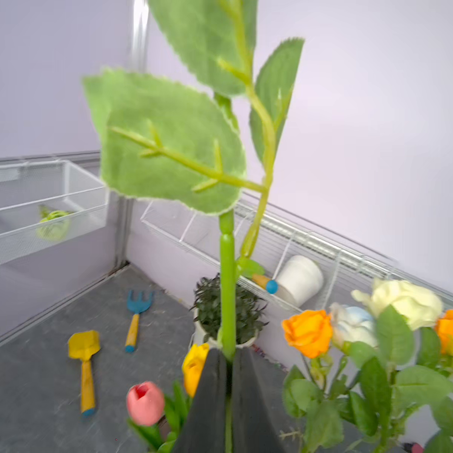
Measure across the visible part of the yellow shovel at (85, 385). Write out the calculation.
True size ≈ 19.3 cm
Endpoints: (83, 332), (87, 416)
Size in the image = √((87 − 83)² + (416 − 332)²) = 84 px
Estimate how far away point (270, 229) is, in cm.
62.8
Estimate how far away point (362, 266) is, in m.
0.551
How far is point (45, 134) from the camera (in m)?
0.562
